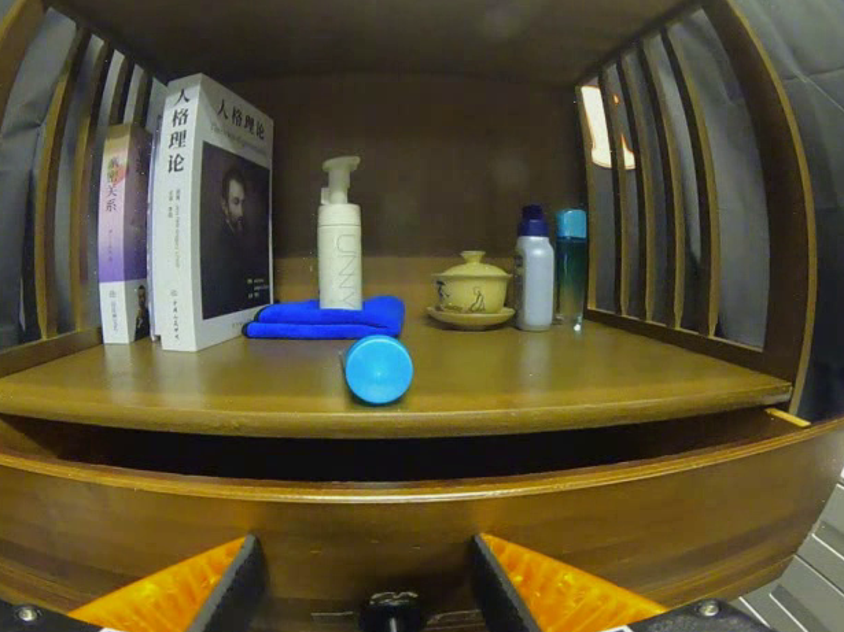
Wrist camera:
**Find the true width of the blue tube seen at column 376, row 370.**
about 3.4cm

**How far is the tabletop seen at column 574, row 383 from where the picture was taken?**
about 25.0cm

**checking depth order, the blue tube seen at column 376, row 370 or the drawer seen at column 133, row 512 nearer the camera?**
the drawer

